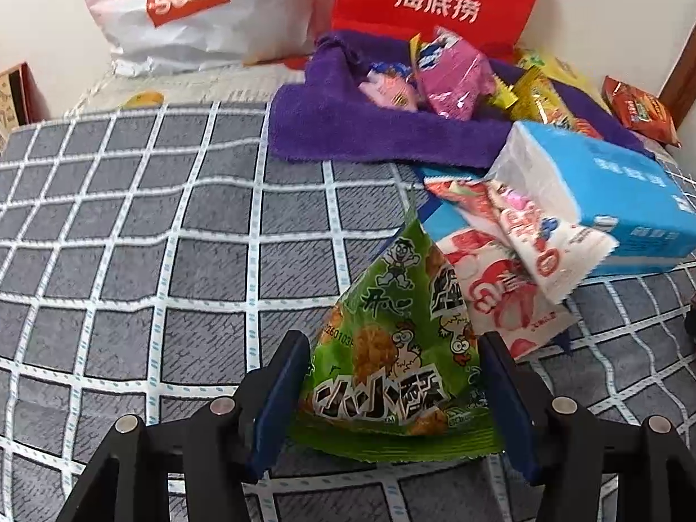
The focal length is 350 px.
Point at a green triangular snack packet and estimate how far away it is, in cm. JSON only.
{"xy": [398, 359], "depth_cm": 9.8}
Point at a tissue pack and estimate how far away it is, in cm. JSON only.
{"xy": [606, 191], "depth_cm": 15.9}
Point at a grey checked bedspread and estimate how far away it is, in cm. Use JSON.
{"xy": [116, 225], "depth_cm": 14.6}
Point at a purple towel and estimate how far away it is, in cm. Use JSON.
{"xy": [341, 129], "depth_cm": 20.0}
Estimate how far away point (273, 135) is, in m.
0.201
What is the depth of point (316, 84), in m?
0.212
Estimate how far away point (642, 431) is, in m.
0.060
